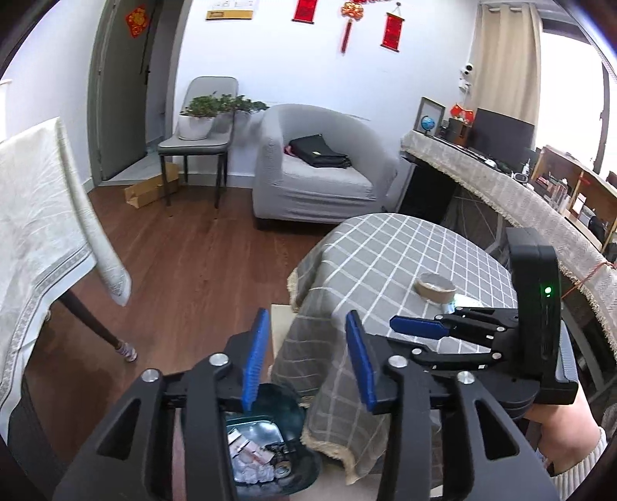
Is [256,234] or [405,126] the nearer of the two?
[256,234]

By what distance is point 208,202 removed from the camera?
4.771ft

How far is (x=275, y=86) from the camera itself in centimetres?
128.4

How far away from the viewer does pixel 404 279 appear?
0.329 m

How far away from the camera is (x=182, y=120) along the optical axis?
102.7 cm

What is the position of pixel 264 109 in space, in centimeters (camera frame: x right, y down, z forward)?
(-25.8, -89.9, 125.1)

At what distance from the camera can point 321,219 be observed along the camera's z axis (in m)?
1.242

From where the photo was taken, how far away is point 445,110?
56.43 inches

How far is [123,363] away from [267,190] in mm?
965

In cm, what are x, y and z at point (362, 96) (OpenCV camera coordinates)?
(39.7, -113.2, 137.7)

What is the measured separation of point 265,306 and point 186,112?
1.113 metres

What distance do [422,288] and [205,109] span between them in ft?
4.081

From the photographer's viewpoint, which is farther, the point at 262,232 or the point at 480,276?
the point at 262,232

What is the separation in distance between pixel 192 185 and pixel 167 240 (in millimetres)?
727

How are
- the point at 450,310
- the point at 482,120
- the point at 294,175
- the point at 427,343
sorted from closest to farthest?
the point at 427,343 < the point at 450,310 < the point at 294,175 < the point at 482,120

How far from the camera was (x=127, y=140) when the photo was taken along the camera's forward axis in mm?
1686

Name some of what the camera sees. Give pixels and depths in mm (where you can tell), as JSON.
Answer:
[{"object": "grey armchair", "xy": [319, 174], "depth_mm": 1133}, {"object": "long draped counter", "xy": [521, 200]}, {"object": "tape roll", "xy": [434, 286], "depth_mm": 283}, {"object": "teal bin", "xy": [270, 454], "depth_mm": 445}, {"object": "round checked table", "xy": [385, 262], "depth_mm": 353}, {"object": "plant", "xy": [196, 134], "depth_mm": 1108}]

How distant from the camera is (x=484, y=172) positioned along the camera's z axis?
0.917 metres
